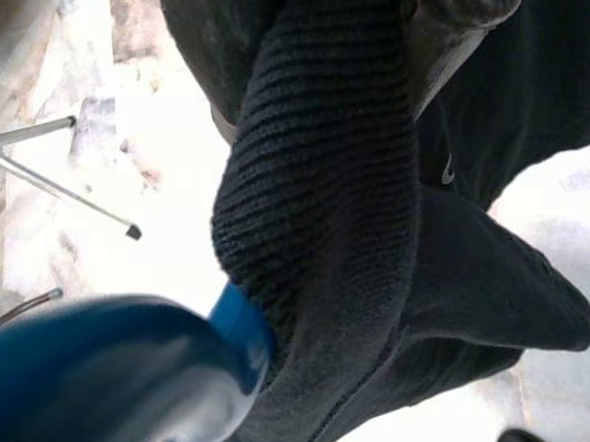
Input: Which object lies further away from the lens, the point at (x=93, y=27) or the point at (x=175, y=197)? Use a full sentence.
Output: In terms of distance to the camera, between the point at (x=93, y=27) and the point at (x=175, y=197) the larger belongs to the point at (x=93, y=27).
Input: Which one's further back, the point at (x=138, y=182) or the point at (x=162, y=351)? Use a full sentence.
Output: Checking the point at (x=138, y=182) against the point at (x=162, y=351), the farther from the camera turns out to be the point at (x=138, y=182).
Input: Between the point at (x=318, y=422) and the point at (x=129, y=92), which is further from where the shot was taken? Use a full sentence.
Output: Measured from the camera, the farther of the point at (x=129, y=92) and the point at (x=318, y=422) is the point at (x=129, y=92).
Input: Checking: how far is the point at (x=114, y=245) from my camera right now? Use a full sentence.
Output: Looking through the camera, the point at (x=114, y=245) is about 114.3 centimeters away.
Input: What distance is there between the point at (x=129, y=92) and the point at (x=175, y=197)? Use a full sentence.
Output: The point at (x=129, y=92) and the point at (x=175, y=197) sit about 33.9 centimeters from each other.
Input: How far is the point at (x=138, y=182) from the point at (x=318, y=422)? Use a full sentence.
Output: The distance of the point at (x=138, y=182) from the point at (x=318, y=422) is about 108.0 centimeters.
